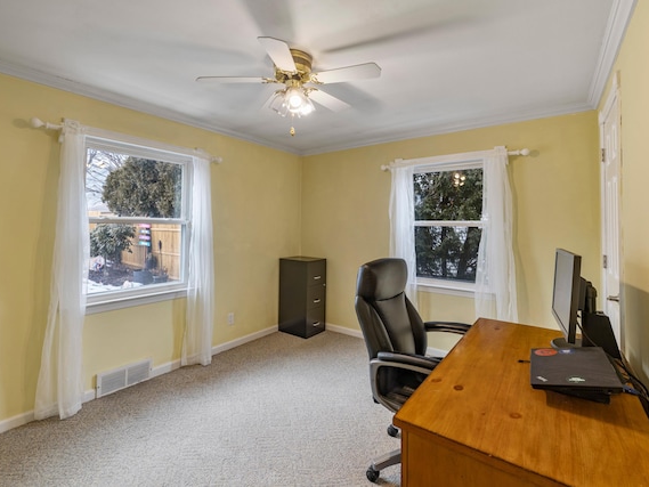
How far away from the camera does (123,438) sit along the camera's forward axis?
209cm

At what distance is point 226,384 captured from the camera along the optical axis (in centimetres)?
277

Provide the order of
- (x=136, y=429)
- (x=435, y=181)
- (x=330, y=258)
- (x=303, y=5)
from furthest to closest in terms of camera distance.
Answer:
(x=330, y=258), (x=435, y=181), (x=136, y=429), (x=303, y=5)

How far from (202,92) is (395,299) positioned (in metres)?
2.13

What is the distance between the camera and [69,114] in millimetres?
2428

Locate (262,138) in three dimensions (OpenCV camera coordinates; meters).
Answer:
(-0.71, -1.22, 3.76)

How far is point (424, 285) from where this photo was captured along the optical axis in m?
3.37

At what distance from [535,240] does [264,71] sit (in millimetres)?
2616

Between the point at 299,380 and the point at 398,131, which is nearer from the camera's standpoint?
the point at 299,380

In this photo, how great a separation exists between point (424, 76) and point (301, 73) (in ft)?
2.84

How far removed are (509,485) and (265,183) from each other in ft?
11.8

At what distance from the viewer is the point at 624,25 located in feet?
4.83

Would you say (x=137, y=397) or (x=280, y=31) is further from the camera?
(x=137, y=397)

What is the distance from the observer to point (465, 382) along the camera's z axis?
1.18m

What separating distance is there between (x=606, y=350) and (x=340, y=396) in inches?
71.5

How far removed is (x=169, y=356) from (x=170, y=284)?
67cm

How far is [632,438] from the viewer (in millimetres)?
825

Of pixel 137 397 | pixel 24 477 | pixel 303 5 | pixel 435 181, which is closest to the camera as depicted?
pixel 303 5

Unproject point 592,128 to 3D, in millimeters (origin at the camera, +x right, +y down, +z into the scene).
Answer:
(2185, -937, 2499)

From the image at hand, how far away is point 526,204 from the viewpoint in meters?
2.80

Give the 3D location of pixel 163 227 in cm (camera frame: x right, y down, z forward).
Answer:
(-150, -15, 307)

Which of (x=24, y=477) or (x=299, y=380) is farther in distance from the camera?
(x=299, y=380)

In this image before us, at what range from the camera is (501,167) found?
9.23 feet
